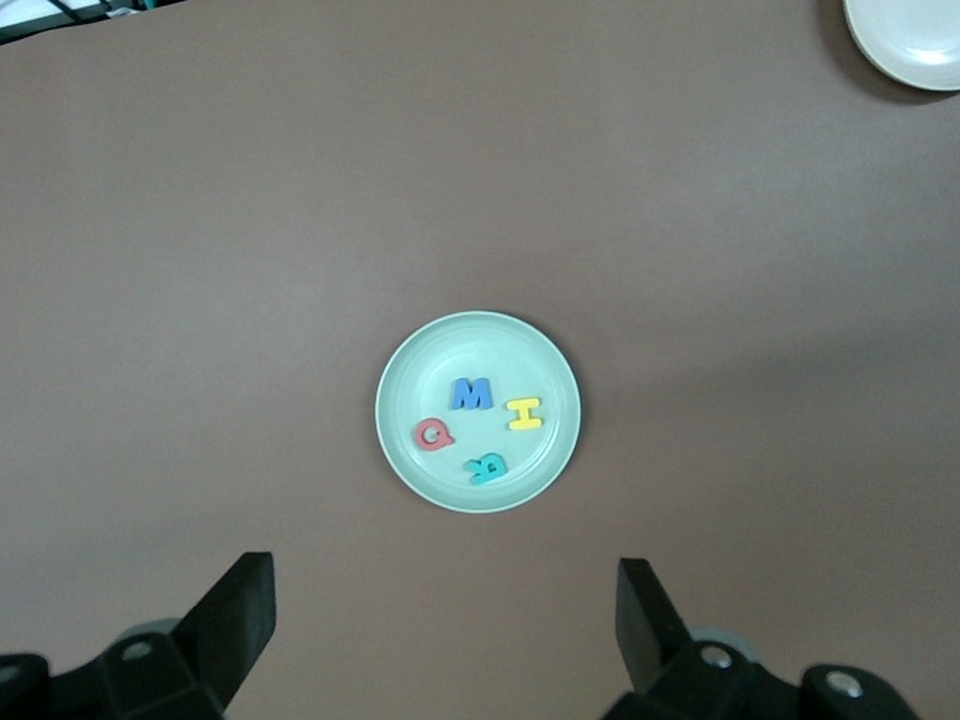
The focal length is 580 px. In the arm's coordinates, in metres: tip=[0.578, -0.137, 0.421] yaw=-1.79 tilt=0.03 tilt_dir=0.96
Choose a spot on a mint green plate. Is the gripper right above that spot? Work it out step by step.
Mint green plate: at (495, 465)
Spot straight below the gripper: (487, 397)
Offset right in the image ≈ 0.007 m
Offset up in the image ≈ -0.070 m
Image right, in the arm's axes = (cos(yaw), sin(yaw)) = (cos(-1.79), sin(-1.79)) = (-0.217, -0.976)
Image up, in the arm's axes = (-sin(yaw), cos(yaw)) = (0.976, -0.217)
Move = offset right × image right + offset up × image up = 0.007 × (-0.217, -0.976) + (-0.070) × (0.976, -0.217) = (-0.070, 0.008) m
Goal = tip + move = (0.578, -0.137) + (-0.070, 0.008) = (0.508, -0.129) m
Length of the move = √((-0.070)² + 0.008²) = 0.070 m
Lined up (within 0.02 m)? 0.070 ≥ 0.02, so no
